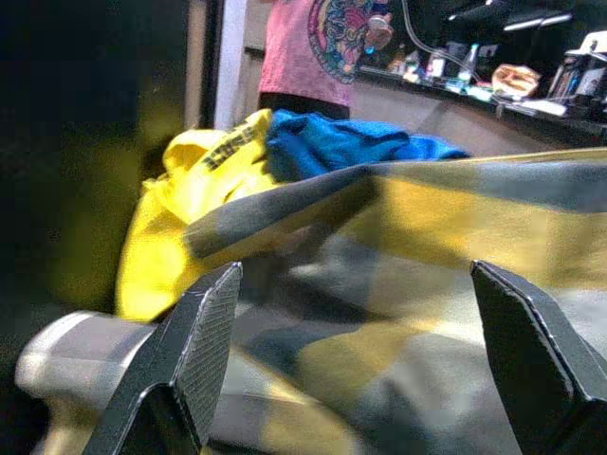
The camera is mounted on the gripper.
At what distance from the camera does the surface at (569, 399) appear, in inches? Return JSON.
Answer: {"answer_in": 2.6}
Work out how far the checked shirt @ (408, 275) is from the camera's viewpoint. Answer in inches. Return JSON.
Answer: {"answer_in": 6.7}
Does the surface at (467, 387) appear closer to the camera than the surface at (380, 357) in this picture? Return JSON.
Answer: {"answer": true}
How much distance separates the camera from the surface at (521, 232), in inches? Return JSON.
Answer: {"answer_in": 6.1}
Need to know how much deeper the surface at (179, 38) is than the surface at (402, 303). Answer in inches. Return JSON.
Answer: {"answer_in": 6.7}
What distance is the surface at (22, 342) from the camera at, in inches? Return JSON.
Answer: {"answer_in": 7.7}
